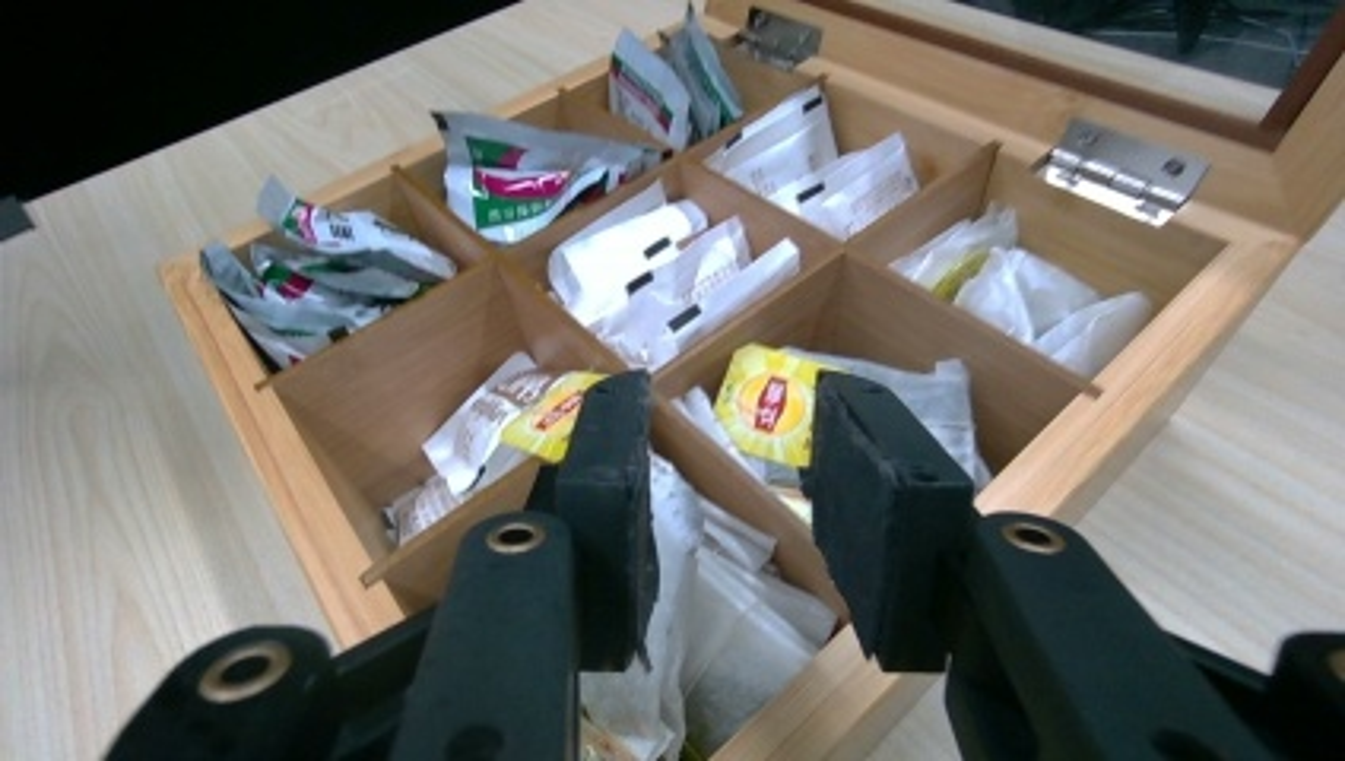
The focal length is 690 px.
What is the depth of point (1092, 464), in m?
0.14
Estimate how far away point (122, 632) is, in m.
0.21
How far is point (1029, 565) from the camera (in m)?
0.06
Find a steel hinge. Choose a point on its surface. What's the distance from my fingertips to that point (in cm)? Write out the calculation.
Where the fingertips would meet: at (725, 420), depth: about 11.2 cm
Steel hinge: at (1127, 172), depth: about 19.6 cm
Ahead = object depth - fingertip depth = 19.6 - 11.2 = 8.4 cm
Right of the fingertips: about 12.2 cm
Down from the fingertips: about -6.6 cm
Total distance = sqrt(ahead^2 + right^2 + down^2) = sqrt(8.4^2 + 12.2^2 + (-6.6)^2) = 16.2 cm
